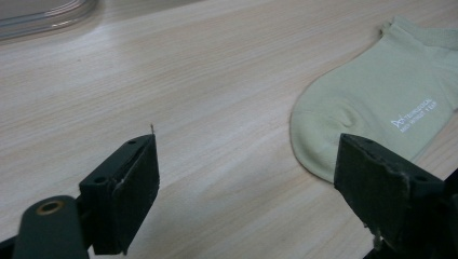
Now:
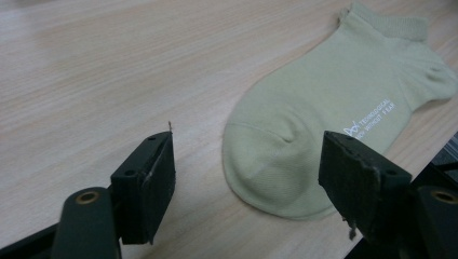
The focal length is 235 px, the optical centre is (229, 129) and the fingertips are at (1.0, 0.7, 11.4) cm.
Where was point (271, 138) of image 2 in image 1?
[333, 123]
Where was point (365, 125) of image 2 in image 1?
[410, 119]
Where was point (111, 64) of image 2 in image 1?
[197, 62]
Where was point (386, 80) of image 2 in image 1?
[427, 82]
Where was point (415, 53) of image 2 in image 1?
[454, 60]
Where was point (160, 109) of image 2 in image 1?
[238, 98]
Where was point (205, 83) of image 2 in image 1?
[272, 80]
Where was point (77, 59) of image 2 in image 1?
[170, 58]
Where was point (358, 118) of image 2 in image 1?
[403, 112]
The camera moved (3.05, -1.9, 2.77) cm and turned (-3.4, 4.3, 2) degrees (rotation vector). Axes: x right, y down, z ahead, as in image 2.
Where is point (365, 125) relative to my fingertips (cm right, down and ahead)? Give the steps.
Same point in image 1: (410, 119)
Lens distortion: small
With the camera's turn undone = (410, 119) rotated by (3.4, -4.3, -2) degrees = (384, 100)
Disparity in y = 100 - 125 = -25 px
Pixels from centre = 100 - 129 = -29 px
Depth = (focal length * move down - pixels from centre * move ahead) / disparity = (235 * (-1.9) - (-29) * 2.77) / (-25) = (-446.5 - (-80.33)) / (-25) = -366.17 / (-25) = 14.6 cm
Right of the camera = (x - centre x) * depth / focal length = (365 - 229) * 14.6 / 235 = 8.4 cm
Down from the camera = (y - centre y) * depth / focal length = (125 - 129) * 14.6 / 235 = -0.2 cm
From the fingertips = (right, down, depth) - fingertips = (8.4, -0.2, 14.6) - (1.0, 0.7, 11.4) = (7.4, -0.9, 3.2) cm
Between the fingers? no
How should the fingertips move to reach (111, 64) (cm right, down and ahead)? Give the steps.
Same point in image 1: (197, 62)
Lens distortion: small
With the camera's turn undone = (197, 62) rotated by (3.4, -4.3, -2) degrees = (175, 47)
Disparity in x = 175 - 111 = 64 px
Pixels from centre = 175 - 229 = -54 px
Depth = (focal length * move right - pixels from centre * move ahead) / disparity = (235 * 3.05 - (-54) * 2.77) / 64 = (716.75 - (-149.58)) / 64 = 866.33 / 64 = 13.5 cm
Right of the camera = (x - centre x) * depth / focal length = (111 - 229) * 13.5 / 235 = -6.8 cm
Down from the camera = (y - centre y) * depth / focal length = (64 - 129) * 13.5 / 235 = -3.7 cm
From the fingertips = (right, down, depth) - fingertips = (-6.8, -3.7, 13.5) - (1.0, 0.7, 11.4) = (-7.8, -4.4, 2.1) cm
Between the fingers? no
